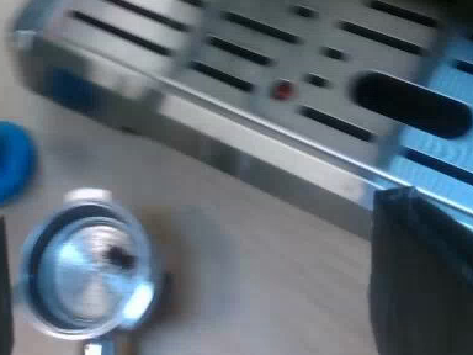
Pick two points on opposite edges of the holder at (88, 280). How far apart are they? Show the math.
Actual size ≈ 5.9 cm
Opposite edges: (46, 333), (143, 229)
Apparent size = √((143 − 46)² + (333 − 229)²) = 142 px
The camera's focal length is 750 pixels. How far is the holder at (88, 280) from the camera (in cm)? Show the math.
Distance from the camera = focal length × actual size / apparent size = 750 × 5.9 / 142 = 31.2 cm
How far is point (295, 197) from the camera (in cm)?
34.8
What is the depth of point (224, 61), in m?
0.36
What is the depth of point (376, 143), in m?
0.33
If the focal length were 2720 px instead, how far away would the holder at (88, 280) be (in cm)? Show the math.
Distance from the camera = focal length × actual size / apparent size = 2720 × 5.9 / 142 = 113.0 cm
